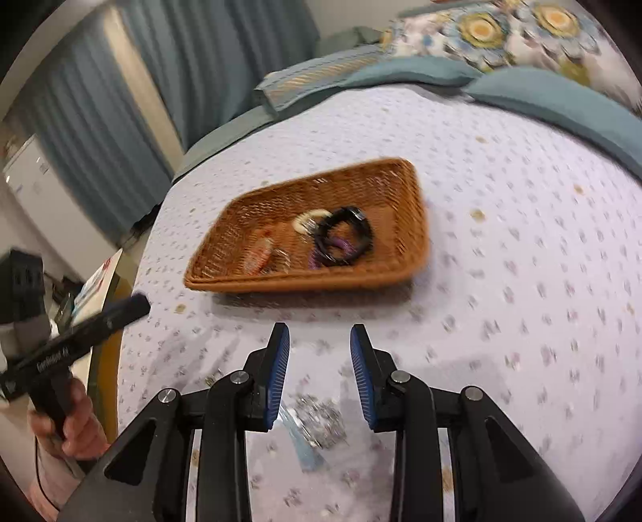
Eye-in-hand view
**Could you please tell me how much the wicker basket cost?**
Sorry, the photo can't show that.

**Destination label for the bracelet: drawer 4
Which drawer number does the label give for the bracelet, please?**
The label gives drawer 4 for the bracelet.

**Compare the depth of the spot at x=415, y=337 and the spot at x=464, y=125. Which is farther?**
The spot at x=464, y=125 lies farther out.

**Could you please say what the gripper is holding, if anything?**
The gripper doesn't appear to be holding anything, as its jaws are open.

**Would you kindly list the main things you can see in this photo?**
I can see a bed with a patterned white sheet, pillows, a brown wicker basket with bracelets in it, a shiny silvery item, blue-grey curtains, a hand and a black gripper.

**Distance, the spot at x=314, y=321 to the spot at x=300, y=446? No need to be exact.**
approx 5 inches

